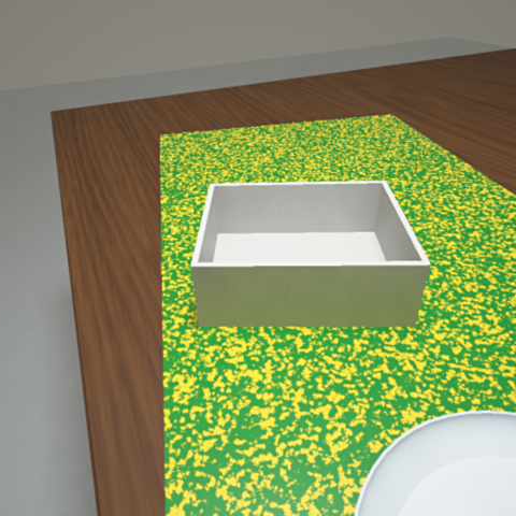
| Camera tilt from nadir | 56° |
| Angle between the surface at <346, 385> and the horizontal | 0° |
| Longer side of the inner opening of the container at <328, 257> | 5 inches |
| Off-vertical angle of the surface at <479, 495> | 90° |
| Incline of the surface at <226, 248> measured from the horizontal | 0° |
